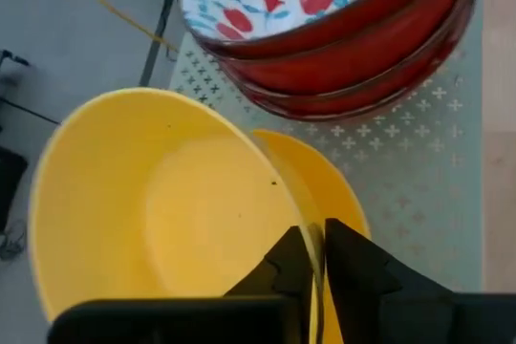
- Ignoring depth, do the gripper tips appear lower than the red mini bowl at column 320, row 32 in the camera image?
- Yes.
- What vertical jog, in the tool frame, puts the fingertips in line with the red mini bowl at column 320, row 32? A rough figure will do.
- It's 6 cm up in the gripper's frame.
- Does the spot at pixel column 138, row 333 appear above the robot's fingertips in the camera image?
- No.
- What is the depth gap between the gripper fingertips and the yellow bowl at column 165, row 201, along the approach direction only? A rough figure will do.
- 5 cm forward.
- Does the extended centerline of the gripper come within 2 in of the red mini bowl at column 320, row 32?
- No.
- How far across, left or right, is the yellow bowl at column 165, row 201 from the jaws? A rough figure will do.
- That's 7 cm to the left.
